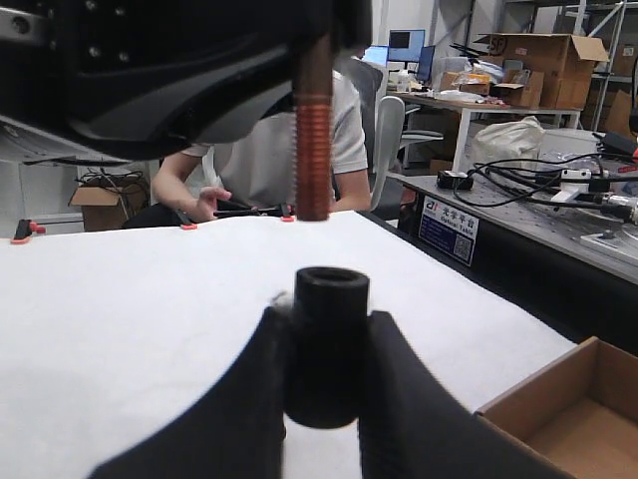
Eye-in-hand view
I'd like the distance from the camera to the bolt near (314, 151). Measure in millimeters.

108 mm.

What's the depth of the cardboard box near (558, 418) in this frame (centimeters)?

34.2 cm.

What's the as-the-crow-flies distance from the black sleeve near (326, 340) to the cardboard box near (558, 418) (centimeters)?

30.6 cm.

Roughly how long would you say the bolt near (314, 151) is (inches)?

1.5 in.

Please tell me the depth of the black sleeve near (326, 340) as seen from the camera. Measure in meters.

0.107 m.

